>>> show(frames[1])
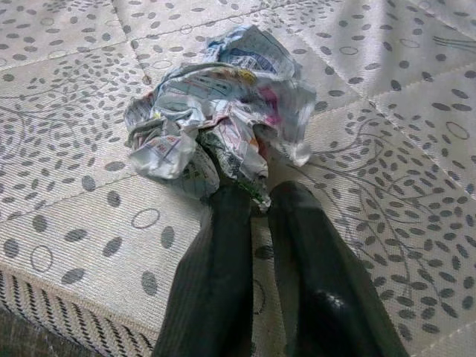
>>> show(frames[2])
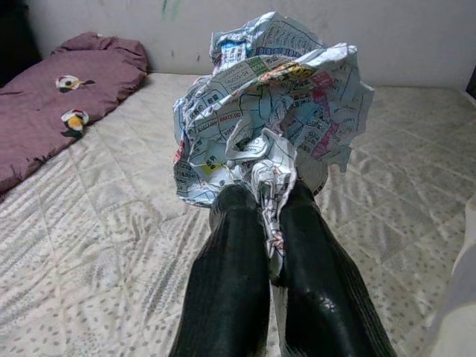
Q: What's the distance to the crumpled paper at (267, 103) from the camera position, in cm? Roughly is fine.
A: 11 centimetres
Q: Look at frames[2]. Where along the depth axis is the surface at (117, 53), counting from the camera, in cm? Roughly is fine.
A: 117 centimetres
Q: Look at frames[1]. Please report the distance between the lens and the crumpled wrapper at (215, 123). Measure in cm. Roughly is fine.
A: 10 centimetres
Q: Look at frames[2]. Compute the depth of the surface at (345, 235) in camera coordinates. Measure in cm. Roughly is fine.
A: 56 centimetres
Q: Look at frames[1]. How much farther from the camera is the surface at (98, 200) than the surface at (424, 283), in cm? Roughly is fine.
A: 2 centimetres
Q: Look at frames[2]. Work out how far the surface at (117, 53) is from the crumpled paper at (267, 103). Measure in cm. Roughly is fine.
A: 125 centimetres
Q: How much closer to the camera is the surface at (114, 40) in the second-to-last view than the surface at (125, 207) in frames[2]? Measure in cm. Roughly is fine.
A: 45 centimetres
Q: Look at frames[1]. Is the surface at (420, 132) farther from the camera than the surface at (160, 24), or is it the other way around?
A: the surface at (160, 24)
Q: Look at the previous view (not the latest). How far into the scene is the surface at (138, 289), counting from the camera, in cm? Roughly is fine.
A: 10 centimetres
